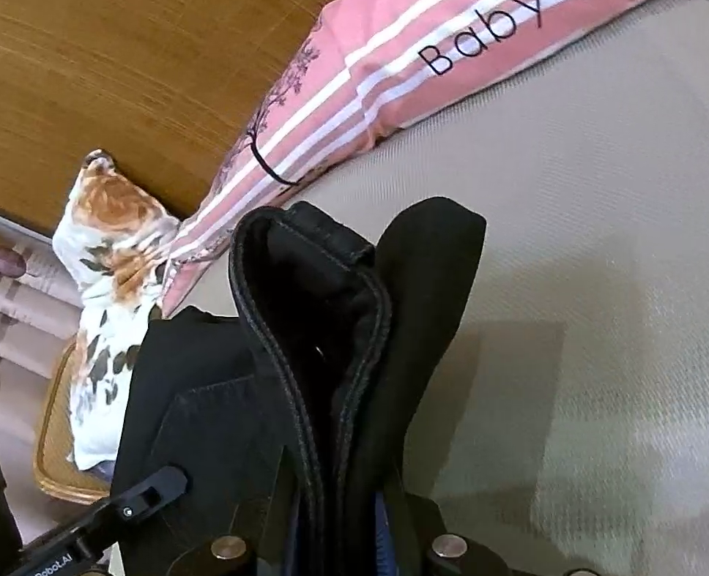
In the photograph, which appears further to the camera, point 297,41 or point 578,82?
point 297,41

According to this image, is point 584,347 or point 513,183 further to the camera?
point 513,183

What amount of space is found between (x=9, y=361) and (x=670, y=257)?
124.7cm

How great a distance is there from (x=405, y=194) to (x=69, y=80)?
1.891 feet

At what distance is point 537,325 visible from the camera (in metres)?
0.189

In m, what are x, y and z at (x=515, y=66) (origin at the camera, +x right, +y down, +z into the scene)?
(0.104, -0.146, 0.256)

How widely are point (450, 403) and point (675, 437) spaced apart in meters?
0.108

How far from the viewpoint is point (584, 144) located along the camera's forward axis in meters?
0.206

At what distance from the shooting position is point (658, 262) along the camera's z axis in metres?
0.153

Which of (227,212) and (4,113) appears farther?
(4,113)

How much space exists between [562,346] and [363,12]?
0.845ft

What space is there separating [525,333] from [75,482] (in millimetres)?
1032

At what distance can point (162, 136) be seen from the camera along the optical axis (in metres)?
0.647

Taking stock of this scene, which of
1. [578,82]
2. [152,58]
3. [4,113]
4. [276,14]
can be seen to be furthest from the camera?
[4,113]

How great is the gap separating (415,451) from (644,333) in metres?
0.121

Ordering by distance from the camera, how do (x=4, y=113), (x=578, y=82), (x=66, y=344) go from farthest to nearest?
(x=66, y=344), (x=4, y=113), (x=578, y=82)

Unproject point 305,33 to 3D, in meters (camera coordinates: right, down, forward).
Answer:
(-0.053, -0.301, 0.468)

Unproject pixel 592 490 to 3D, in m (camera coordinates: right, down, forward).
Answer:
(0.088, 0.070, 0.136)

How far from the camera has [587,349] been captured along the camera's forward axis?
0.165 meters

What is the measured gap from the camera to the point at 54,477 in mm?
804

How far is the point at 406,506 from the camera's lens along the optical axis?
0.281ft

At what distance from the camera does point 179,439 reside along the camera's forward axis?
225 millimetres

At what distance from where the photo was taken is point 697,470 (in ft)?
0.357
